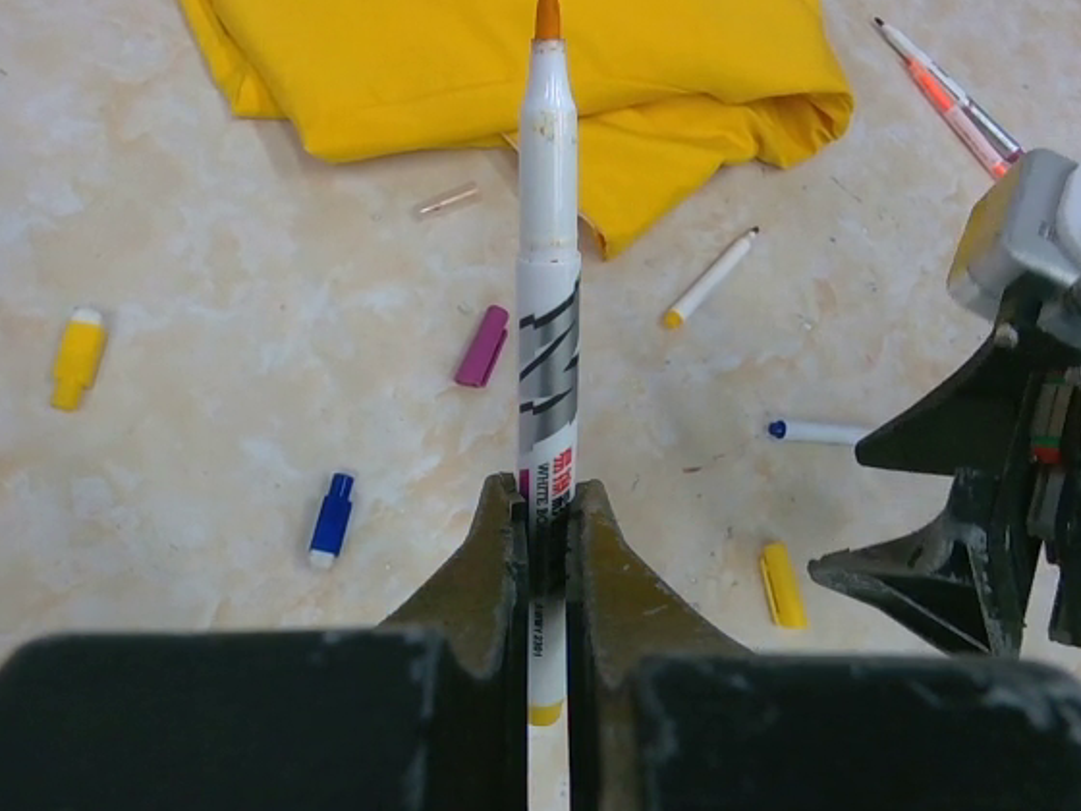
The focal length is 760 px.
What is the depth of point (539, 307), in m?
0.111
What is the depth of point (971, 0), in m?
0.544
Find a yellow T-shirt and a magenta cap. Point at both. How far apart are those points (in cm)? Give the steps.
Yellow T-shirt: pixel (383, 43), depth ≈ 34.7 cm
Magenta cap: pixel (477, 363), depth ≈ 34.6 cm
Difference in the image plane ≈ 15.5 cm
Depth difference = 34.7 - 34.6 = 0.1 cm
Total distance = sqrt(difference in the image plane^2 + depth difference^2) = sqrt(15.5^2 + 0.1^2) = 15.5 cm
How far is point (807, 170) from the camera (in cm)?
44.9
